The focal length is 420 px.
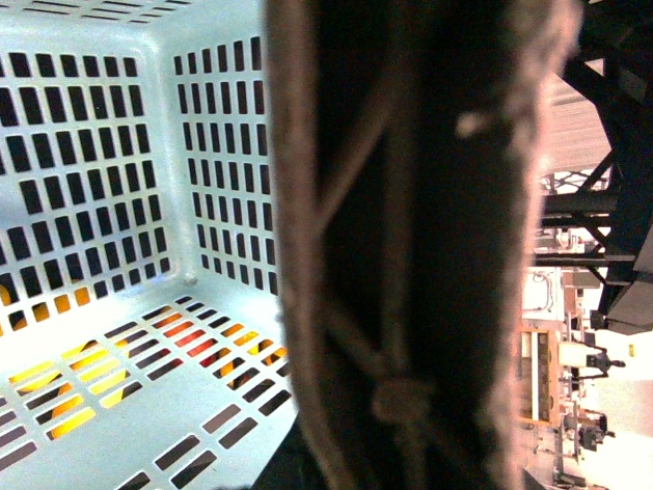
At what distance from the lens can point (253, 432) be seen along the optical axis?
23.4 centimetres

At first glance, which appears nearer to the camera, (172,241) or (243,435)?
(243,435)

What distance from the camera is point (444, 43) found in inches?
2.77

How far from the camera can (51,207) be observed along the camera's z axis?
269 mm

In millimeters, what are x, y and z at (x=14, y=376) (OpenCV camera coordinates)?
(-199, 84, 260)

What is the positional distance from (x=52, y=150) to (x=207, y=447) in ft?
0.681

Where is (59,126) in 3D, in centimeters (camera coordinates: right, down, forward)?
(-17.0, -7.6, 26.2)

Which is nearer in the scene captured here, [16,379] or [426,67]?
[426,67]

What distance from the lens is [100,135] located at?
0.282 meters

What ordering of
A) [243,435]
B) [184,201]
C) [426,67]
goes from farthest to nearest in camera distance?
[184,201], [243,435], [426,67]

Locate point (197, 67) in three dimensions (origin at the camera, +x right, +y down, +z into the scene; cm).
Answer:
(-8.6, -11.8, 27.5)

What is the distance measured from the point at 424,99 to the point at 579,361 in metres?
0.063

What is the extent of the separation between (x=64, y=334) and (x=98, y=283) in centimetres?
4.0

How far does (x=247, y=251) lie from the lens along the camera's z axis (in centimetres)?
30.8

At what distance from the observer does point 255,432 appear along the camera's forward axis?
0.234 metres

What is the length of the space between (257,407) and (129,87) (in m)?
0.231

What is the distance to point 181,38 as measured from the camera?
26.8 cm

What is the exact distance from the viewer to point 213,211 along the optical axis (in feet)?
1.031

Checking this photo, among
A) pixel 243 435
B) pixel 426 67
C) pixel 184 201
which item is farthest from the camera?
pixel 184 201

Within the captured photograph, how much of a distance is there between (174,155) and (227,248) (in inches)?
3.22

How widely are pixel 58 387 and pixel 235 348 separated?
0.113 m

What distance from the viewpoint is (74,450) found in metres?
0.064
